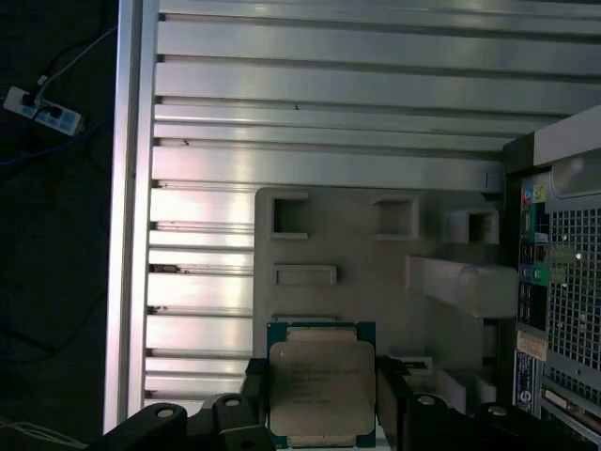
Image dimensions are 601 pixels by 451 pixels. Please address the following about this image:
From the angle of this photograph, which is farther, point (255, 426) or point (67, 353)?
point (67, 353)

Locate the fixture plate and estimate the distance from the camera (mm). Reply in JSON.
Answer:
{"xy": [357, 243], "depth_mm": 345}

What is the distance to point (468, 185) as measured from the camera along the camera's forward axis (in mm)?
355

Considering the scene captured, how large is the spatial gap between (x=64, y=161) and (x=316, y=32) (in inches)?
42.42

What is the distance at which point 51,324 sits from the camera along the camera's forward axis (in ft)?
3.740

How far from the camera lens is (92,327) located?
114.4cm

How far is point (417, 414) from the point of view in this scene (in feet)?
0.349

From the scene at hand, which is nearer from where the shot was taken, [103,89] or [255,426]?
[255,426]

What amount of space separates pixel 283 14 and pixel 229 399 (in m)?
0.351

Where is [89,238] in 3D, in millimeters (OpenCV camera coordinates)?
(-645, 22, 1139)

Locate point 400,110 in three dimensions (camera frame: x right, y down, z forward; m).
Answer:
(0.098, -0.116, 0.357)

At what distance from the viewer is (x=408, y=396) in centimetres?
11.8

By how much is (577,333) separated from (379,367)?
0.211 m

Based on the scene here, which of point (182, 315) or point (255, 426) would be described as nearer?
point (255, 426)

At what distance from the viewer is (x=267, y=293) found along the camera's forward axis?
341 mm

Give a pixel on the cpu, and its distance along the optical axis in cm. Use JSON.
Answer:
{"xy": [322, 376], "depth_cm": 14.8}

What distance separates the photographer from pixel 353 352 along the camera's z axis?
0.149 metres

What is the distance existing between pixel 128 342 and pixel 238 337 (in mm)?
105

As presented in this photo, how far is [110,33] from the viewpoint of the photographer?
1.152m
